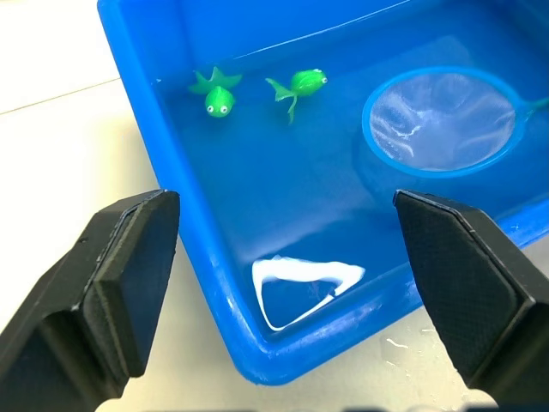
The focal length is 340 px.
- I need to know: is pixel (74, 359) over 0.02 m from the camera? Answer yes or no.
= yes
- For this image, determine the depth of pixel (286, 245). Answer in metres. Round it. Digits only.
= 0.16
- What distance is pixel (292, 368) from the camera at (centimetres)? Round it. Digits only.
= 9
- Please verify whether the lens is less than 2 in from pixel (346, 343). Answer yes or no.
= no
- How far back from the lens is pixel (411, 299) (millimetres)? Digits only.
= 93
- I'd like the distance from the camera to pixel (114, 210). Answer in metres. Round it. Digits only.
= 0.07
